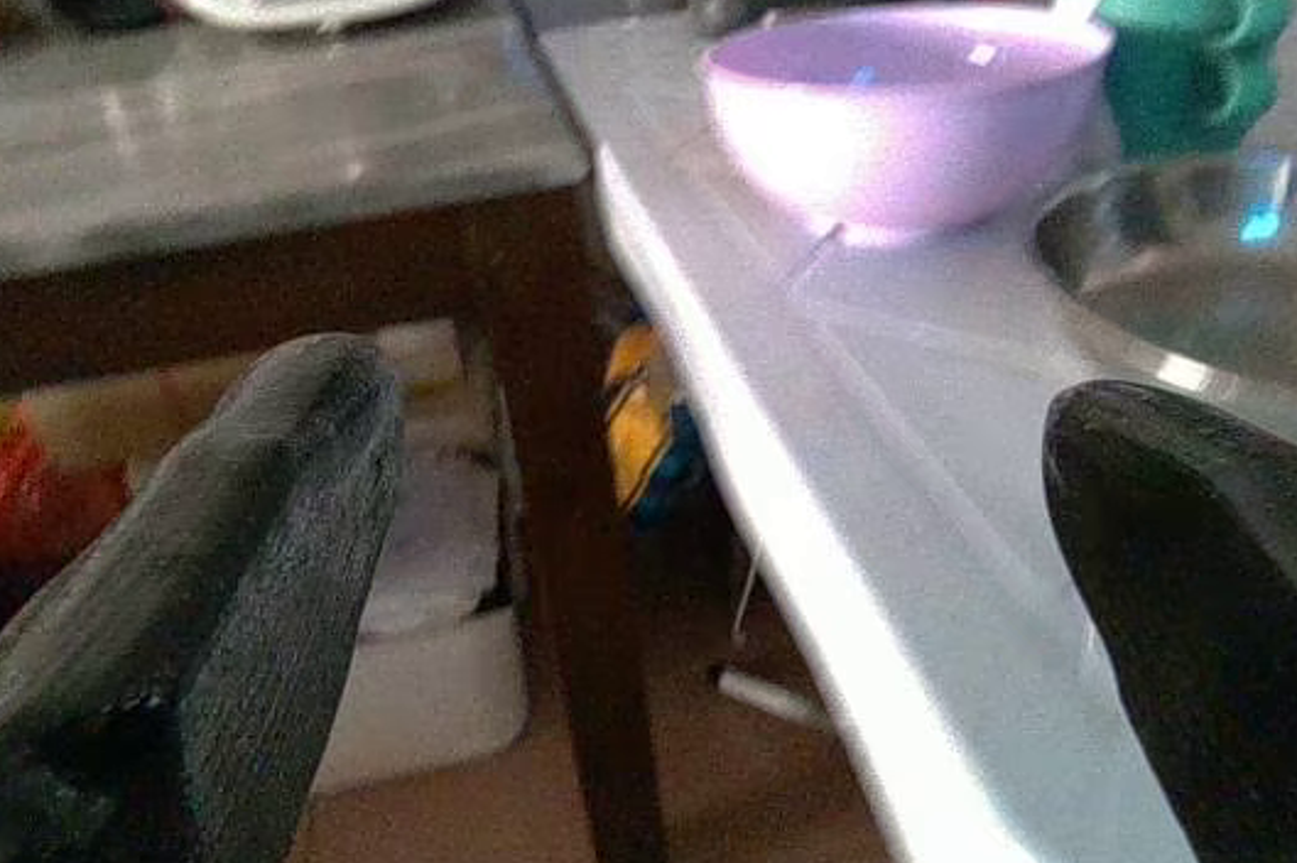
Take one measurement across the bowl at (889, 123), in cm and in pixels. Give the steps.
True span ~ 12.9 cm
Opposite edges: (716, 131), (1098, 114)
Span in the image = sqrt((1098 - 716)**2 + (131 - 114)**2) = 382 px
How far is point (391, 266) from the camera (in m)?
0.53
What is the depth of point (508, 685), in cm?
102.3
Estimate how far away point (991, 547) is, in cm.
21.0
